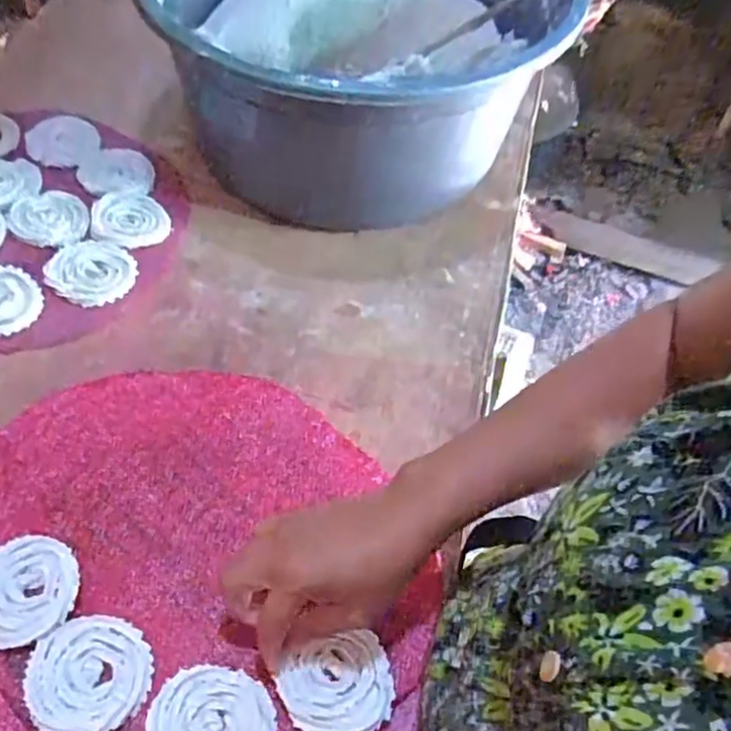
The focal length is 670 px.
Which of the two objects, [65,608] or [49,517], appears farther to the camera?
[49,517]

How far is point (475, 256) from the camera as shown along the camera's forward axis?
73.0 cm

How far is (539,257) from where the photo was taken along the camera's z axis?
2157 mm

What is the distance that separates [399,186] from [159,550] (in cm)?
49.0

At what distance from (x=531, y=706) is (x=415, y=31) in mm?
793

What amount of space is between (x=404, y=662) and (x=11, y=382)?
1.294 ft

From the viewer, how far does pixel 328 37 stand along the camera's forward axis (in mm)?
858

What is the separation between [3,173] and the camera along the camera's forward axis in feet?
2.311

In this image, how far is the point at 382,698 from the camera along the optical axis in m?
0.405

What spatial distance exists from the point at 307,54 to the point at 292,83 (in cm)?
34.9

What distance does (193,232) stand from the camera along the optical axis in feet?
2.269

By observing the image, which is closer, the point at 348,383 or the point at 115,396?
the point at 115,396

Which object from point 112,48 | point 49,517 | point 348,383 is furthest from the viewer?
point 112,48

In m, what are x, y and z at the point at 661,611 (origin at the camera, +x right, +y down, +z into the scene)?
(0.107, 0.093, 0.246)

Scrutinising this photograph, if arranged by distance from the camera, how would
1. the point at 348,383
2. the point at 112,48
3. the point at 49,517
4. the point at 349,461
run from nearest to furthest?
1. the point at 49,517
2. the point at 349,461
3. the point at 348,383
4. the point at 112,48

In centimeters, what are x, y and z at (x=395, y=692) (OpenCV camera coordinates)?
(1.8, 21.4, 40.9)

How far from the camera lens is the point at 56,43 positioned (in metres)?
1.026

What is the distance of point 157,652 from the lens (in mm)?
408

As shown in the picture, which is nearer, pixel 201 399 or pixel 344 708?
pixel 344 708

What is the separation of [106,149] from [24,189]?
4.11 inches

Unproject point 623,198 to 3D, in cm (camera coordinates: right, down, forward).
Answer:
(78.3, -48.1, 232.3)

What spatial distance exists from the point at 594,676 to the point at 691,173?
2.365m

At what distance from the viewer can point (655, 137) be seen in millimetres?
2379
